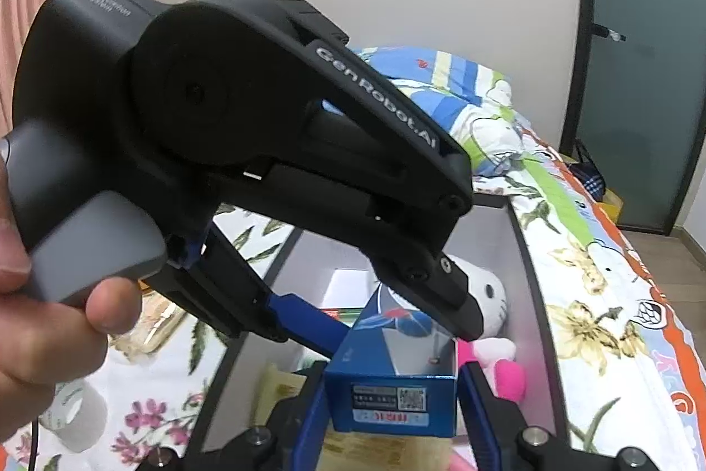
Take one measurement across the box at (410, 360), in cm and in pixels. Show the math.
True size ≈ 4.1 cm
Edges: (333, 357), (455, 363)
Size in the image = sqrt((455 - 333)^2 + (363 - 357)^2) = 122 px
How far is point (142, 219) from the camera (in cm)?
7.1
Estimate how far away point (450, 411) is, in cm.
10.4
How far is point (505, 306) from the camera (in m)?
0.307
